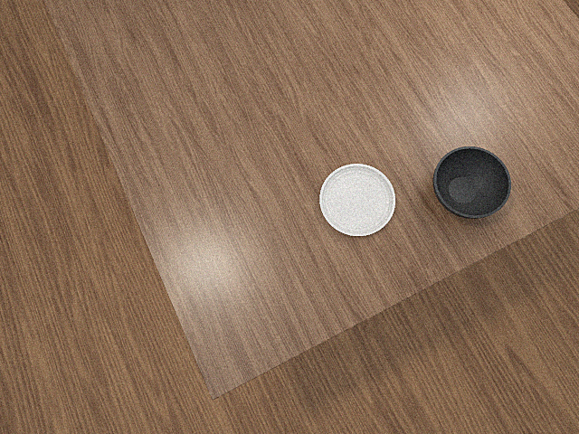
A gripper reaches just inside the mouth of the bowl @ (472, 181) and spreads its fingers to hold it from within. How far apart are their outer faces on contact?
approx. 14.4 centimetres
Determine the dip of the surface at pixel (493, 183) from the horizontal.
approx. 49 deg
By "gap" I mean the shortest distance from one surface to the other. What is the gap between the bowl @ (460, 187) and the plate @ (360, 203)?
approx. 8.0 centimetres
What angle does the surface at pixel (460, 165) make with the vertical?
approx. 48 deg
